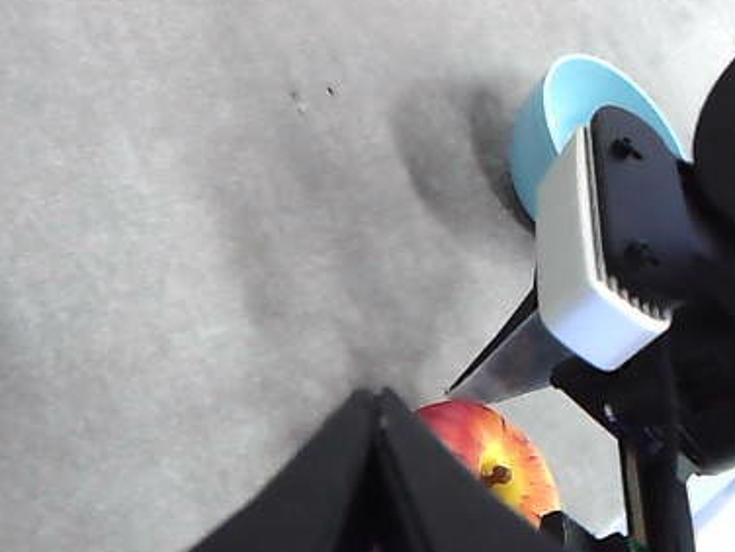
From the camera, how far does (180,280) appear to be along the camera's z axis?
353mm

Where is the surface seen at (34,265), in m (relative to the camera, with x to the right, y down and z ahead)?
(-0.120, -0.004, 0.321)

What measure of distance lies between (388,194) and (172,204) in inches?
4.70

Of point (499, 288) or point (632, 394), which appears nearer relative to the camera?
point (632, 394)

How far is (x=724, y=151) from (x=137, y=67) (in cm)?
25.2

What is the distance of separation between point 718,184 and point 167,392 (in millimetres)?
204

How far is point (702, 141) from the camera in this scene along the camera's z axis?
241mm

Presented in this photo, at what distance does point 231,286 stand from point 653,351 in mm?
178

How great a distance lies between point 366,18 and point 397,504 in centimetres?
42.5

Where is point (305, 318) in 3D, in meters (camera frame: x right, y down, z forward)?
(-0.026, 0.018, 0.382)

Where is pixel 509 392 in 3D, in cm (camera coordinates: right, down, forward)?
(5.2, 4.3, 32.9)

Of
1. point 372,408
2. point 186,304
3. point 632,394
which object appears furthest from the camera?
point 186,304

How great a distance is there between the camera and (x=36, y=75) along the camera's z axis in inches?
13.88

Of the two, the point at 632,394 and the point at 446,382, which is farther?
the point at 446,382

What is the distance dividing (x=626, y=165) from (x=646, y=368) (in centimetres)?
5.9

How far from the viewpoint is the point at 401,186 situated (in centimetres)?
45.0

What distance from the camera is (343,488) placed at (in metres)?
0.100

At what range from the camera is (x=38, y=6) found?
366 millimetres

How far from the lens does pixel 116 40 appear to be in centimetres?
38.2

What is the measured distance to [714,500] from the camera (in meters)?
0.497

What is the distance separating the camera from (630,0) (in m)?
0.686

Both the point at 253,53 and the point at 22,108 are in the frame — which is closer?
the point at 22,108

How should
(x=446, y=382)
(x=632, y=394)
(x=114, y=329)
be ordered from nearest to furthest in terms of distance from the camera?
1. (x=632, y=394)
2. (x=114, y=329)
3. (x=446, y=382)
